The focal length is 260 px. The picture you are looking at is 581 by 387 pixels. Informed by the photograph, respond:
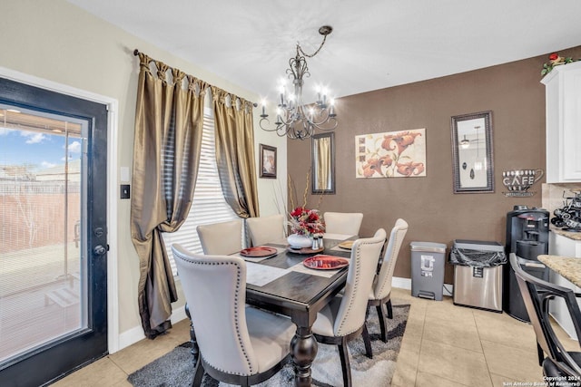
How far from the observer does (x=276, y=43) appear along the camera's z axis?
253cm

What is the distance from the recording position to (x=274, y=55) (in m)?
2.78

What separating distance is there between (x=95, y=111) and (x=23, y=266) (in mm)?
1235

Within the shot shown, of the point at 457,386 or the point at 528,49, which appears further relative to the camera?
the point at 528,49

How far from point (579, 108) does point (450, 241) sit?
5.81 feet

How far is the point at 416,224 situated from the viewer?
346 centimetres

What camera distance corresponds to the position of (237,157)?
333cm

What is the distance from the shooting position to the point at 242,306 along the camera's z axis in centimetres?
121

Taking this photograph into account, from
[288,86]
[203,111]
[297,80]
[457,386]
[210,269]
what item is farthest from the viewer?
[288,86]

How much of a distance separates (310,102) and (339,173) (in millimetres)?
1235

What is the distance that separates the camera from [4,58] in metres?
1.65

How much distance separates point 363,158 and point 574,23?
7.52 ft

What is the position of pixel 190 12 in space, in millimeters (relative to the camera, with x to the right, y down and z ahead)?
(-809, -1464, 2096)

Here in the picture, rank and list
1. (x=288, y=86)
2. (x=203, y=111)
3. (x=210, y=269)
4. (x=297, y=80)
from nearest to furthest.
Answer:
(x=210, y=269) < (x=297, y=80) < (x=203, y=111) < (x=288, y=86)

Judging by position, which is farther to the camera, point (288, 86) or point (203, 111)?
point (288, 86)

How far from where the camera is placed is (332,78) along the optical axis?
3.30 m

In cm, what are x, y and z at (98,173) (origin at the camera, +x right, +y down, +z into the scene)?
(-155, -16, 210)

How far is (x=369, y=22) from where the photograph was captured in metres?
2.22

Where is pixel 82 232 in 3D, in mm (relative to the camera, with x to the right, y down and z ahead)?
(-1631, 306, 2035)

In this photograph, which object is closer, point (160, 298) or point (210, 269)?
point (210, 269)

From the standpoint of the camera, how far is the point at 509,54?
9.12ft

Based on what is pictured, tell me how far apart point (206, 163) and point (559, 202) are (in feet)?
12.7

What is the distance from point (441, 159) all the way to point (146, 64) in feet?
11.3
